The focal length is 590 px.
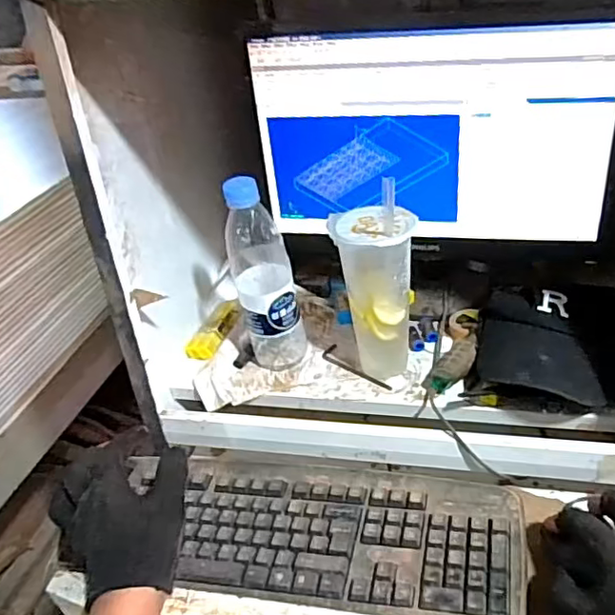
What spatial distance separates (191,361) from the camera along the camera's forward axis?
2.458 ft

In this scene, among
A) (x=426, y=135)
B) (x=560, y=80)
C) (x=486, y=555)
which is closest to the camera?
(x=486, y=555)

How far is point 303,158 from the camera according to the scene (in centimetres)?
75.5

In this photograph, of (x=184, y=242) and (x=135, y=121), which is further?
(x=184, y=242)

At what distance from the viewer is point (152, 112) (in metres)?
0.700

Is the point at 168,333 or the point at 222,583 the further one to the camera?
the point at 168,333

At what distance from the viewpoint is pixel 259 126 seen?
752mm

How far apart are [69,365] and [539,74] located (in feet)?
5.384

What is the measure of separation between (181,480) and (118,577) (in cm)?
8.9

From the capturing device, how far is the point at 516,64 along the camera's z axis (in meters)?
0.621

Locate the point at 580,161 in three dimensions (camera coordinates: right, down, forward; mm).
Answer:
(309, -163, 644)

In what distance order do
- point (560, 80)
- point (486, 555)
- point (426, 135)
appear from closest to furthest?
point (486, 555) → point (560, 80) → point (426, 135)

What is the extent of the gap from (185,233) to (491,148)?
1.252 feet

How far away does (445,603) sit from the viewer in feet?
1.534

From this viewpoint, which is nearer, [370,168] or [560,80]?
[560,80]

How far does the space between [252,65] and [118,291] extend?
31.2 cm

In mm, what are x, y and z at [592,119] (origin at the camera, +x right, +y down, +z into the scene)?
(310, -202, 621)

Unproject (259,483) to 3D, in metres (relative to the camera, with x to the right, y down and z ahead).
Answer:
(-0.048, 0.187, 0.616)

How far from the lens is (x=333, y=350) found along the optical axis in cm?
71.8

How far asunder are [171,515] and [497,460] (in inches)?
12.00

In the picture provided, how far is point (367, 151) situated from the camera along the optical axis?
2.365ft

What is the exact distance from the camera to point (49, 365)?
180.3 cm

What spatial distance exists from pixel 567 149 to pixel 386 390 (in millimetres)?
339
